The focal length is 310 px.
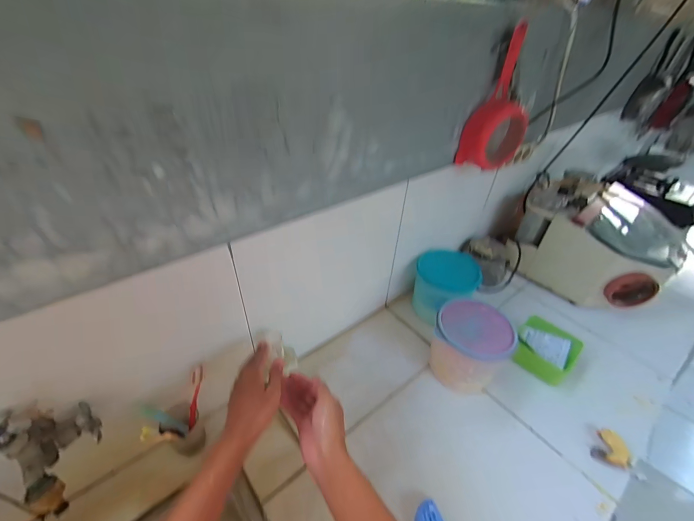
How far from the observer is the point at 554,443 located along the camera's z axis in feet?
2.119

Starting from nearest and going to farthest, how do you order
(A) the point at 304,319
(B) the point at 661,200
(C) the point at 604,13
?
(A) the point at 304,319 → (C) the point at 604,13 → (B) the point at 661,200

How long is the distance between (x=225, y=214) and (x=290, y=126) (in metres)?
0.154

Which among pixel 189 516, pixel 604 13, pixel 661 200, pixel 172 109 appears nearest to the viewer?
pixel 189 516

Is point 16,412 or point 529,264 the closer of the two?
point 16,412

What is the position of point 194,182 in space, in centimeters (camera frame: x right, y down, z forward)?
(-19.4, -9.9, 39.8)

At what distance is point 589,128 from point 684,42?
450mm

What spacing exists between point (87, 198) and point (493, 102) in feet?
2.484

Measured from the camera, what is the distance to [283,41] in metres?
0.384

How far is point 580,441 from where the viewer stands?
2.116 feet

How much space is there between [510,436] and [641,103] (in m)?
1.563

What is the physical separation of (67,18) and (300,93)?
0.780 ft

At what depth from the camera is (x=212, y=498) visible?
1.070 feet

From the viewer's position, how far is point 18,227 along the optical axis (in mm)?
317

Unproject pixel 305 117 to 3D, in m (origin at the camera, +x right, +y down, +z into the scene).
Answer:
(-0.059, -0.203, 0.446)

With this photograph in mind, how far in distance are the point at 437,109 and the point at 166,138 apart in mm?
502

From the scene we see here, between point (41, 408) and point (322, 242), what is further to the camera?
point (322, 242)

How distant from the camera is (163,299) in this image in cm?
57.7

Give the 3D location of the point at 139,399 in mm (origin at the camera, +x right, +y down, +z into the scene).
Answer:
(-363, 243, 547)

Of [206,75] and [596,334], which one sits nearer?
[206,75]

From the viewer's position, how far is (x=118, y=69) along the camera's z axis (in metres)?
0.305

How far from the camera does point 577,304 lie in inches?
37.48

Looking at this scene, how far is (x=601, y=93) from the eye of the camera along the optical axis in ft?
3.316
